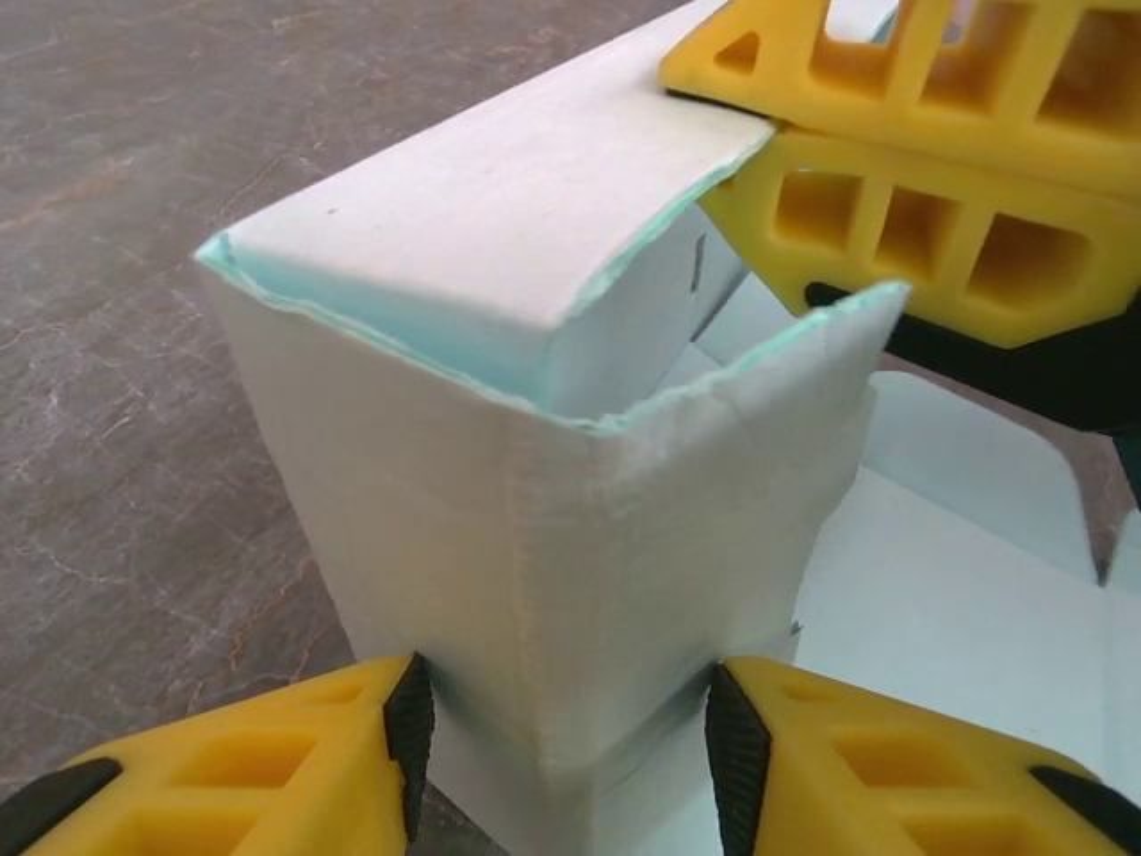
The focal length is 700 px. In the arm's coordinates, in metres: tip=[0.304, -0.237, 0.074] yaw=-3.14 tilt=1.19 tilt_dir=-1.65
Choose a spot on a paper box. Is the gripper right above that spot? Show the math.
Paper box: at (519, 484)
Where the gripper would land: (570, 689)
Error right in the picture ≈ -0.013 m
Error up in the picture ≈ -0.002 m
Picture right, in the arm's axes = (cos(yaw), sin(yaw)) = (cos(-3.14), sin(-3.14)) = (-1.000, -0.002)
Picture up, in the arm's axes = (-sin(yaw), cos(yaw)) = (0.002, -1.000)
Move = error right × picture right + error up × picture up = -0.013 × (-1.000, -0.002) + (-0.002) × (0.002, -1.000) = (0.013, 0.002) m
Goal = tip + move = (0.304, -0.237) + (0.013, 0.002) = (0.317, -0.235) m
Distance to move = √(0.013² + 0.002²) = 0.013 m
Lined up (within 0.02 m)? 0.013 < 0.02, so yes
